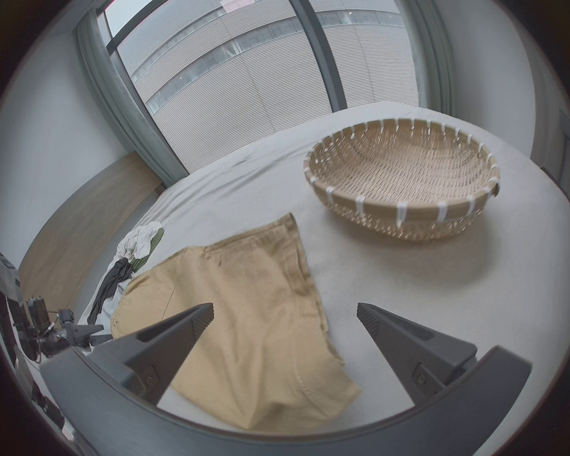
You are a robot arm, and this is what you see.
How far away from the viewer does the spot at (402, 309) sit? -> 10.7 cm
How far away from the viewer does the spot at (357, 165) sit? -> 26.8 cm
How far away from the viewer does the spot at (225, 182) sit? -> 52.5 cm
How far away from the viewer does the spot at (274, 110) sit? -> 96.1 cm
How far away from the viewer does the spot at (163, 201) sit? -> 86.2 cm
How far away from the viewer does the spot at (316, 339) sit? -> 12.3 cm
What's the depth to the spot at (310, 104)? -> 94.3 cm
